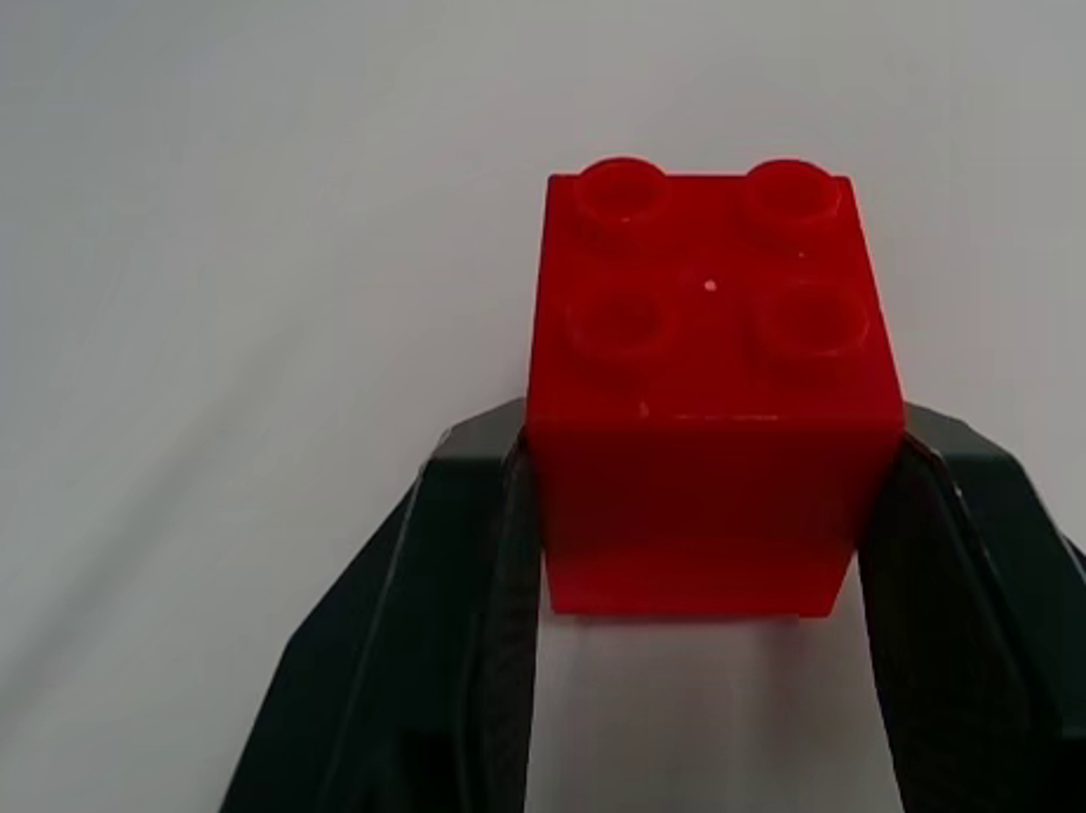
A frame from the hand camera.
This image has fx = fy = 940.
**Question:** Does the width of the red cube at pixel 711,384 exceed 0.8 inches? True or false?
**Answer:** true

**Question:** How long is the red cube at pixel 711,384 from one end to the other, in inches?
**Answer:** 1.8 inches

